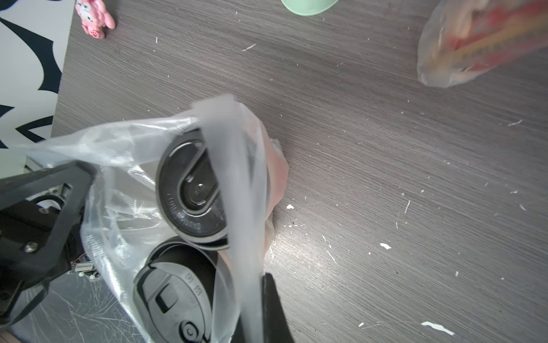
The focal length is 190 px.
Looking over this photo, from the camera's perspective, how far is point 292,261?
0.990ft

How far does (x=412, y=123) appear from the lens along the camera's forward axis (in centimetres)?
24.2

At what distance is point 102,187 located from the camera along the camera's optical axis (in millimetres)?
161

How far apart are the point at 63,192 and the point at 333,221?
29.3cm

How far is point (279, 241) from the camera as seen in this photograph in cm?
30.6

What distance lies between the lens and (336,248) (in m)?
0.280

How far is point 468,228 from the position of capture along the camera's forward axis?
0.758 ft

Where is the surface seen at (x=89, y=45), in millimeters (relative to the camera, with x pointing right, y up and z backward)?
(-368, 252, -405)

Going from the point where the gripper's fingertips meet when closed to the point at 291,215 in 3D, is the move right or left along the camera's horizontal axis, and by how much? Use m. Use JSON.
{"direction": "right", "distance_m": 0.042}

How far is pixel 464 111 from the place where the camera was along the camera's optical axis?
8.87 inches

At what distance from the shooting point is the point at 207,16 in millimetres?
317

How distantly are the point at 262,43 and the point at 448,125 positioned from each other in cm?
26.7

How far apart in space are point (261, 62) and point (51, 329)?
810 mm

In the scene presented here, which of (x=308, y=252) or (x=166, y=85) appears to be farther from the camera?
(x=166, y=85)

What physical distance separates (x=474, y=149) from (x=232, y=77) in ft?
1.091

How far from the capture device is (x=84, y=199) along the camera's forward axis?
159mm

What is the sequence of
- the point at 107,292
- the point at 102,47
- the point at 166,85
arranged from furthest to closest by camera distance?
the point at 107,292, the point at 102,47, the point at 166,85

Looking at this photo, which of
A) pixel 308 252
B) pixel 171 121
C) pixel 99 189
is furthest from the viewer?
pixel 308 252

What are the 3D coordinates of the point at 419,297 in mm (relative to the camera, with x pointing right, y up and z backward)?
(204, -152, -251)

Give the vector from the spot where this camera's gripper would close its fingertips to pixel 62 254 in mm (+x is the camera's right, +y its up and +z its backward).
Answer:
(-167, -12, -63)

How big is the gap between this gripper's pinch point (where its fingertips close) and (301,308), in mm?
261

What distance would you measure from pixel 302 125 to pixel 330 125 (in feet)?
0.128

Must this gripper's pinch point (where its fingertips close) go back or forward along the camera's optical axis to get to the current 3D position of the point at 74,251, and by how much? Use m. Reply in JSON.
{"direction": "forward", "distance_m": 0.070}

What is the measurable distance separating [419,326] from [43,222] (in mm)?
422

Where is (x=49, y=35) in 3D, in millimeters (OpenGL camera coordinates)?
(-499, 300, -446)

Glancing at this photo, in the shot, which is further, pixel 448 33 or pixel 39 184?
pixel 448 33

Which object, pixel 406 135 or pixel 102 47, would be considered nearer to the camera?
pixel 406 135
